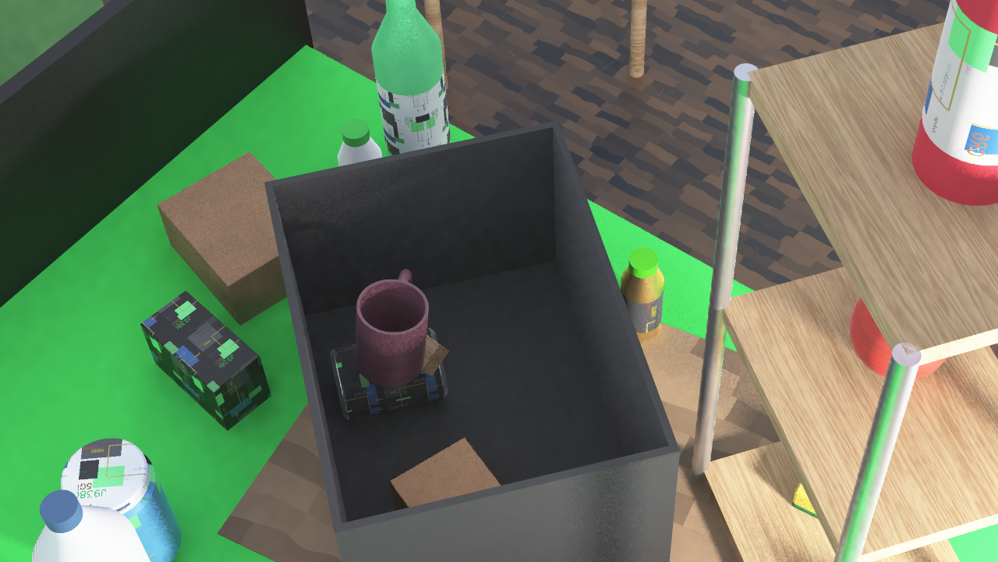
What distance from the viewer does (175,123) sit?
1.814 metres

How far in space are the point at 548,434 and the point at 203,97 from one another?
23.87 inches

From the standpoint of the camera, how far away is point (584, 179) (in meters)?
2.818

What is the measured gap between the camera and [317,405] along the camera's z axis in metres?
1.360

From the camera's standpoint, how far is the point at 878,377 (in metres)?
1.263

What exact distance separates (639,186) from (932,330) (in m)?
1.857

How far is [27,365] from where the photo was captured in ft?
5.474

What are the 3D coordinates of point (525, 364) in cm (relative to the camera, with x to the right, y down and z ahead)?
(2.8, 8.9, 163.4)

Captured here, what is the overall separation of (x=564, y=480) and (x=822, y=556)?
0.316 m

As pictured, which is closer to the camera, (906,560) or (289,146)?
(906,560)

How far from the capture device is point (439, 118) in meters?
1.730

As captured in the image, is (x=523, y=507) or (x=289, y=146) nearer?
(x=523, y=507)

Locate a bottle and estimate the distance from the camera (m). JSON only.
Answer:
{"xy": [643, 292], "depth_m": 1.584}

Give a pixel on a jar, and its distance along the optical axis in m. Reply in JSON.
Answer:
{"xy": [125, 492], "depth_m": 1.406}

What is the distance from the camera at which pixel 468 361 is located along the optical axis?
164.0 cm

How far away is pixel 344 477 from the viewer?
61.45 inches

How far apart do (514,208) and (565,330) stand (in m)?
0.145

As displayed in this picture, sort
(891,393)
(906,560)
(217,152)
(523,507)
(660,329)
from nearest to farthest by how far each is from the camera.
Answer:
(891,393) → (523,507) → (906,560) → (660,329) → (217,152)

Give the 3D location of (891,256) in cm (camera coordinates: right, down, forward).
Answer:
(25.3, -1.6, 99.3)
